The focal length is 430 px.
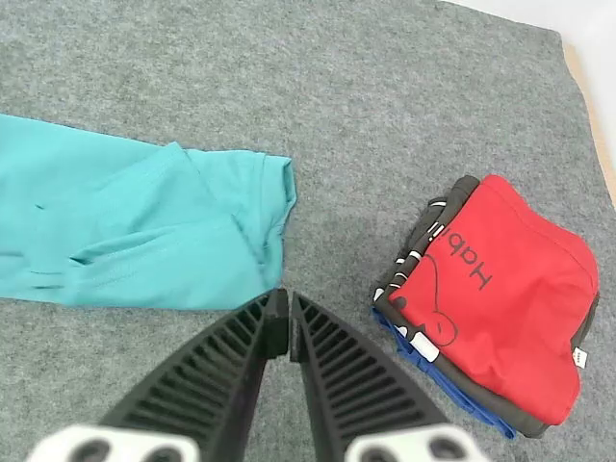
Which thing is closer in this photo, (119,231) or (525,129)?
(119,231)

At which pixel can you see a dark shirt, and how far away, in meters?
(433, 232), 0.354 meters

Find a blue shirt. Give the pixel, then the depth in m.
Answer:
(460, 396), 0.333 m

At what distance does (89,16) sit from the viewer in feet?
1.220

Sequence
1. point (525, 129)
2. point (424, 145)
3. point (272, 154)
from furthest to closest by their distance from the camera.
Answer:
point (525, 129)
point (424, 145)
point (272, 154)

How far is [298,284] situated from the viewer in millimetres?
343

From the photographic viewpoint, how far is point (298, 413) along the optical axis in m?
0.307

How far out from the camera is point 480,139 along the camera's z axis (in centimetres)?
46.4

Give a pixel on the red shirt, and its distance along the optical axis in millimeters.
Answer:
[505,290], 344 millimeters

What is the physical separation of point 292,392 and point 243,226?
0.129 metres

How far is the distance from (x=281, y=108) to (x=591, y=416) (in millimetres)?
391

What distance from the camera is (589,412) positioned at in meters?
0.384

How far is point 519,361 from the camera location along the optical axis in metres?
0.307

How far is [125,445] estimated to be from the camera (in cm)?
7.1

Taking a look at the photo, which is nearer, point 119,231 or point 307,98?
point 119,231

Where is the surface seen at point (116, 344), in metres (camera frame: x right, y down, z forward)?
(-0.134, 0.075, 0.290)

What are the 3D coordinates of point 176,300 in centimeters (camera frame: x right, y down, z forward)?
(-9.8, 4.8, 30.1)

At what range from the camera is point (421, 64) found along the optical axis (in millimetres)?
476

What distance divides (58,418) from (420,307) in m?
0.245

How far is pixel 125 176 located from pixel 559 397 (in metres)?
0.350
